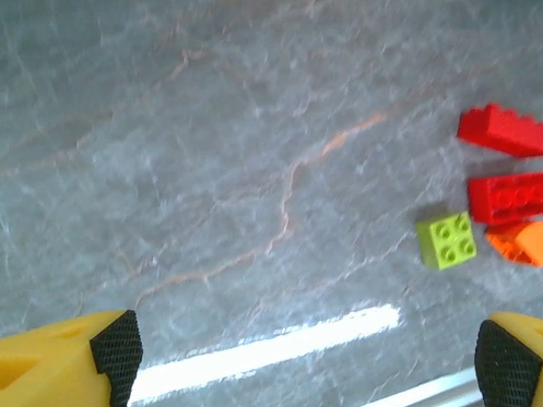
Q1. Does the small green brick near <447, 244> need to move down or up in the image so that it reaches the red lego near <496, 128>?
A1. up

Q2. Estimate the width of the small green brick near <447, 244>: is it below 1.7 centimeters? (yes/no)
A2. no

Q3. Is it left or right that the red lego near <496, 128> needs to move in order to be horizontally centred in the image?
A3. left

Q4. Say right or left: which way should the small green brick near <447, 244> move to be centred horizontally in this photo?
A4. left

